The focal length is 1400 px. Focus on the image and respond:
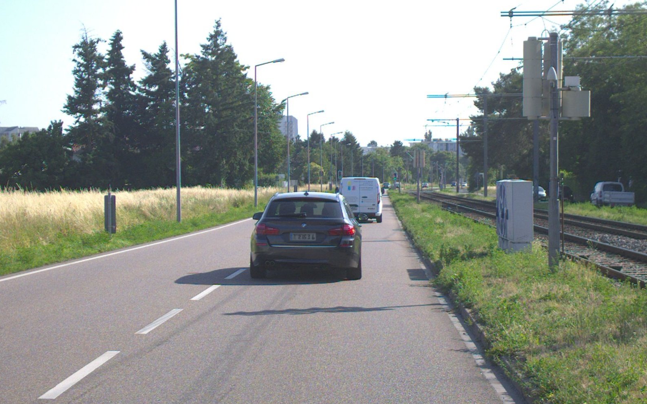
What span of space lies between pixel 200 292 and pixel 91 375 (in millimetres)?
9238

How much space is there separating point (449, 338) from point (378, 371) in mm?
2876

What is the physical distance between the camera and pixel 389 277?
24615 millimetres

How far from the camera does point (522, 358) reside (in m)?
11.9

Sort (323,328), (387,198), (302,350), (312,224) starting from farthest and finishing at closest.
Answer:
(387,198) → (312,224) → (323,328) → (302,350)

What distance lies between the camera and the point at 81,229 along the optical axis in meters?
36.3

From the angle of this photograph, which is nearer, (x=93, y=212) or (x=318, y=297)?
(x=318, y=297)

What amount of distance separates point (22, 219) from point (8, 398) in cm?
2175

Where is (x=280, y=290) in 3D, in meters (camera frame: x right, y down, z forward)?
(-0.65, 1.32, 21.14)

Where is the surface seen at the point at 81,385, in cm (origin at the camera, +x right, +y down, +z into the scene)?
(-191, 144, 1108)

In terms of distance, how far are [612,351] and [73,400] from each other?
4032 millimetres

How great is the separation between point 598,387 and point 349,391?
6.91 feet

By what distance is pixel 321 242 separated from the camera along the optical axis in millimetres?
21990

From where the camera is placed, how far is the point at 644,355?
1070 cm

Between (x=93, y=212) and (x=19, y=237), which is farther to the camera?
(x=93, y=212)

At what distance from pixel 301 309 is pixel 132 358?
556 centimetres

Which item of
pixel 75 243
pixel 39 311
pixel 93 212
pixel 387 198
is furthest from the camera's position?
pixel 387 198

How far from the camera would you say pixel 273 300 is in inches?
767

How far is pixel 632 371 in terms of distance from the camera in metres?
9.45

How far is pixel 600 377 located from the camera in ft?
32.4

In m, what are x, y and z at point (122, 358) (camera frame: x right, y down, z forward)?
(-1.82, 1.41, 12.66)

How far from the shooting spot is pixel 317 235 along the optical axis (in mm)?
21898

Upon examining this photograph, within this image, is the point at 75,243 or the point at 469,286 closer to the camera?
the point at 469,286
